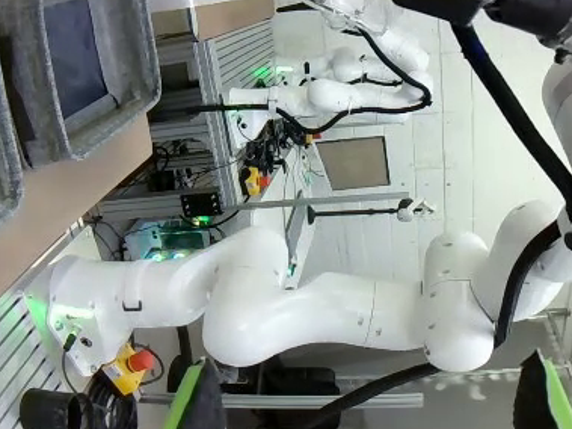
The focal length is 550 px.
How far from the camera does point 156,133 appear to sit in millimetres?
1932

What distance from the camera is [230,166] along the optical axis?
1.894 metres

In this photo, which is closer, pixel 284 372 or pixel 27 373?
pixel 27 373

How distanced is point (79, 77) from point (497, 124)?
307.0cm

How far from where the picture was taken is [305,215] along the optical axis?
2.774 metres

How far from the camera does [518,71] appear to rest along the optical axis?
312.2cm

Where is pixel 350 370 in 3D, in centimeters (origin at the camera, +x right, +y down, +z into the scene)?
(44.1, 108.7, 368.8)

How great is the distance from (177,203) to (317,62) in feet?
3.638

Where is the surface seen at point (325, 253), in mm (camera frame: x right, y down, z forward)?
(277, 273, 3874)

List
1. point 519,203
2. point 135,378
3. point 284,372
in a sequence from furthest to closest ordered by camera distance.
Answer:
point 519,203
point 284,372
point 135,378

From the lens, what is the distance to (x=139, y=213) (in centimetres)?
206.2

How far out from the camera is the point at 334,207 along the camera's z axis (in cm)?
336.7

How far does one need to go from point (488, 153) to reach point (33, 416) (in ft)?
10.594

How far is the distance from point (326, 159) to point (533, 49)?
1.510 metres

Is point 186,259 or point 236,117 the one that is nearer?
point 186,259

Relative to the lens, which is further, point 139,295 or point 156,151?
point 156,151

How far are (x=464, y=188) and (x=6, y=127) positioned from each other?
3376 mm

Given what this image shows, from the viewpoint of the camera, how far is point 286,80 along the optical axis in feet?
8.375

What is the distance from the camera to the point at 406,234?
147.53 inches

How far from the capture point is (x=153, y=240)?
268.4cm

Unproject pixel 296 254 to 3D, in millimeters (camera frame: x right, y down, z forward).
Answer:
(49, 189, 2590)

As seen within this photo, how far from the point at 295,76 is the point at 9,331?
2.022m

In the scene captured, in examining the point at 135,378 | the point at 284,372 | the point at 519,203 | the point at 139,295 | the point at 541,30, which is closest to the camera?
the point at 541,30
